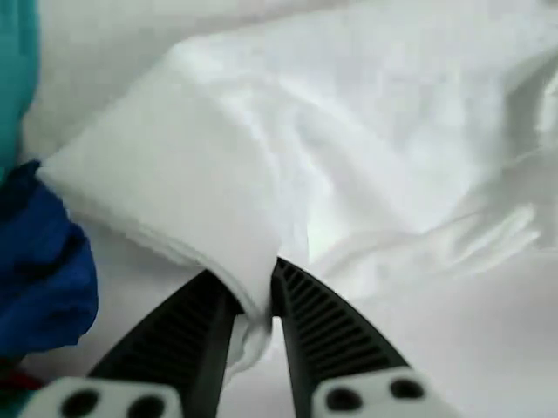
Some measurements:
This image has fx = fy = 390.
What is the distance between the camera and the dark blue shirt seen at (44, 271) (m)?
0.15 metres.
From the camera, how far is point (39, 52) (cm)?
14 centimetres.
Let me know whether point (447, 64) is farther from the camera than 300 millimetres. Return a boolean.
False
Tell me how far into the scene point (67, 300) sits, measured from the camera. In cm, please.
16 centimetres.
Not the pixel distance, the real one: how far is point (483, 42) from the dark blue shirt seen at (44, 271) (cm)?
19 centimetres.
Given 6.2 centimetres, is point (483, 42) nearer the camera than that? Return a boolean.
False
